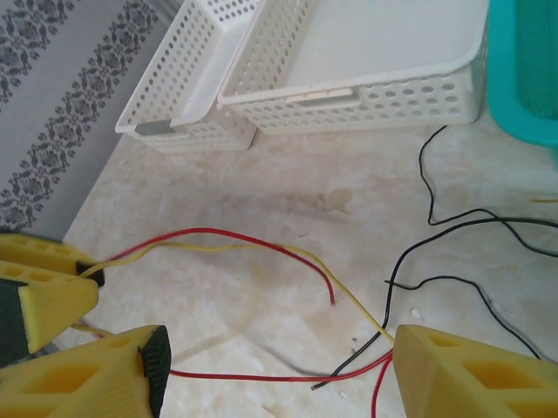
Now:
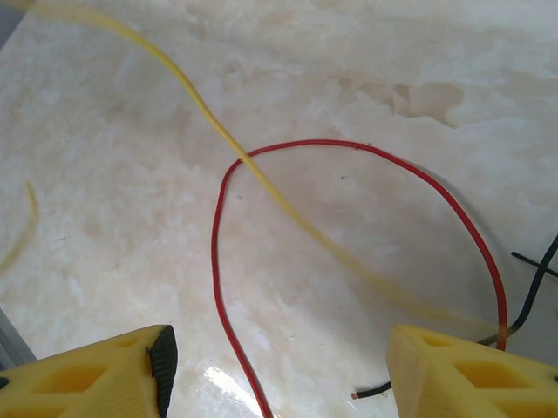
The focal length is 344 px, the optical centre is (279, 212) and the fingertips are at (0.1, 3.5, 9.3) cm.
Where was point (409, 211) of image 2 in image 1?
[331, 268]
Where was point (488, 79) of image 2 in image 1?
[364, 183]
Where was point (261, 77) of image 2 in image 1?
[243, 201]
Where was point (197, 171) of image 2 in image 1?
[211, 267]
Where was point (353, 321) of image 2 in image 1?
[308, 341]
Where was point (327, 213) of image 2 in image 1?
[287, 278]
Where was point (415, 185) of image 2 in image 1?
[332, 252]
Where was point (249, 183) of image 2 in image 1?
[243, 270]
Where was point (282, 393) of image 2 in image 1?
[274, 396]
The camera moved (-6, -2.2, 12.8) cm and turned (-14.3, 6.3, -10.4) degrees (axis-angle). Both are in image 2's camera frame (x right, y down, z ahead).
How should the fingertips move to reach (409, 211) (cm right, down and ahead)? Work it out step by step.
Same point in image 1: (331, 268)
Lens distortion: small
Without the rotation = (331, 268) rotated by (14.3, -6.3, 10.4) degrees = (289, 187)
Shift in x = 289 - 409 = -120 px
Pixels from centre = 289 - 279 = 10 px
Depth = (focal length · move right - pixels from centre · move ahead) / shift = (344 · (-6) - 10 · 12.8) / (-120) = (-2064 - 128) / (-120) = -2192 / (-120) = 18.3 cm
Right of the camera = (x - centre x) · depth / focal length = (409 - 279) · 18.3 / 344 = 6.9 cm
Down from the camera = (y - centre y) · depth / focal length = (211 - 212) · 18.3 / 344 = -0.1 cm
Offset = (right, down, depth) - fingertips = (6.9, -0.1, 18.3) - (0.1, 3.5, 9.3) = (6.8, -3.6, 9.0) cm
If I closed now, would that point be between the fingertips? no
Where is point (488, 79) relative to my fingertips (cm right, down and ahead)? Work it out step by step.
Same point in image 1: (364, 183)
Lens distortion: small
Without the rotation = (364, 183) rotated by (14.3, -6.3, 10.4) degrees = (340, 108)
Shift in x = 340 - 488 = -148 px
Pixels from centre = 340 - 279 = 61 px
Depth = (focal length · move right - pixels from centre · move ahead) / shift = (344 · (-6) - 61 · 12.8) / (-148) = (-2064 - 780.8) / (-148) = -2844.8 / (-148) = 19.2 cm
Right of the camera ≈ 11.9 cm
Down from the camera ≈ -7.5 cm
Offset = (right, down, depth) - fingertips = (11.9, -7.5, 19.2) - (0.1, 3.5, 9.3) = (11.8, -11.0, 9.9) cm
If I closed now, would that point be between the fingertips? no
